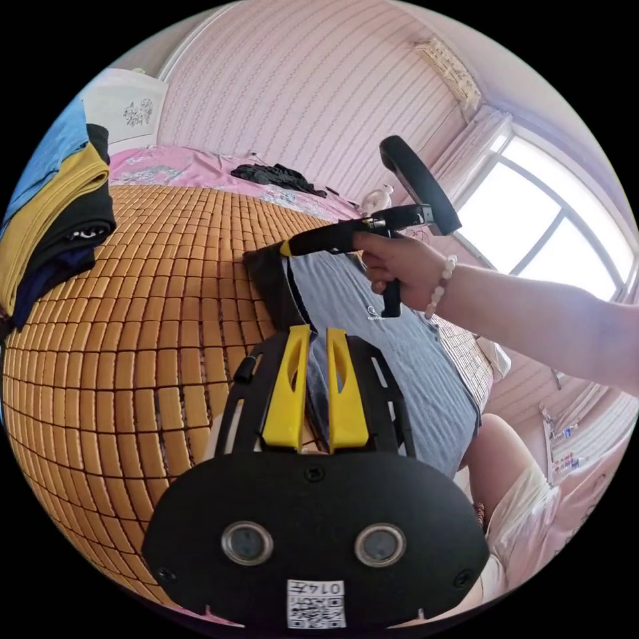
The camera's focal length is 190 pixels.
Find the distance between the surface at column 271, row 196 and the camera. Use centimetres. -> It's 69.8 centimetres away.
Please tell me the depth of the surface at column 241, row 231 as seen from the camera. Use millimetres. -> That's 393 millimetres.
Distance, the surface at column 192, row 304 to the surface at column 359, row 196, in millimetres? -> My estimate is 2374 millimetres.
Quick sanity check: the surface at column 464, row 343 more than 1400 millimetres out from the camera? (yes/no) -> no
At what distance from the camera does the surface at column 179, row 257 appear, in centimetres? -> That's 25.9 centimetres.
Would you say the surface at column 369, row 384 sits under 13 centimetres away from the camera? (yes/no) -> yes
